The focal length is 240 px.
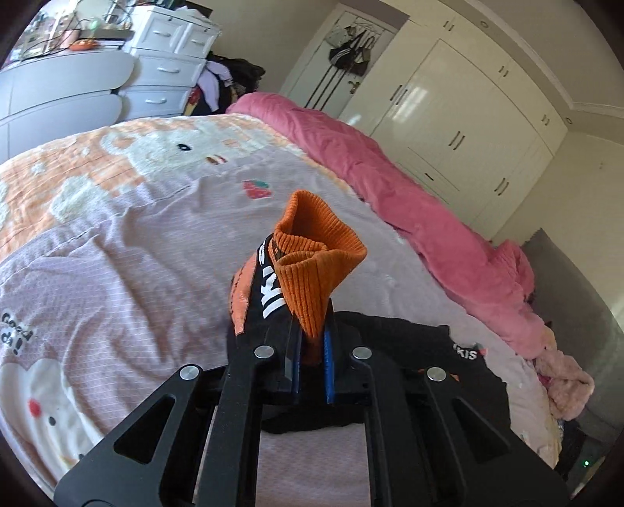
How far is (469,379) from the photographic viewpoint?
0.326 meters

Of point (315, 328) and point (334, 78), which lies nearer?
point (315, 328)

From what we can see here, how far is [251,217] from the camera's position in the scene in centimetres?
32.8

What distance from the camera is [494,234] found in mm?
2415

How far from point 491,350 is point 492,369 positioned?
73 mm

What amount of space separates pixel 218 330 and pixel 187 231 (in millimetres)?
124

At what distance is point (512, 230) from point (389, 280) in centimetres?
310.5

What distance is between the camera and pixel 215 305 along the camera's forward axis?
0.213 m

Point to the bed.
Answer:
(98, 241)

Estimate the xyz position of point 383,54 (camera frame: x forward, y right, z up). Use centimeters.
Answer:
(184.0, 76.3, 205.8)

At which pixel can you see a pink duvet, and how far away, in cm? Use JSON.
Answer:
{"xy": [409, 202], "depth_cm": 64.1}

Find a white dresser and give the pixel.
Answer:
(167,51)

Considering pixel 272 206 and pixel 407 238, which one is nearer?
pixel 272 206

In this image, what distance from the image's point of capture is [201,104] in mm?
1190

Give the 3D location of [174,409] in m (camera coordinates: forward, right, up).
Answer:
(0.045, -0.036, -0.042)

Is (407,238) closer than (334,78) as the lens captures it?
Yes

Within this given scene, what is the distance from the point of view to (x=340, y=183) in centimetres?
66.2

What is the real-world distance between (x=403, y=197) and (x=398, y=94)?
2.134 m

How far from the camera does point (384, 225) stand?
561 millimetres

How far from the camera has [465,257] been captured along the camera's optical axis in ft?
1.811
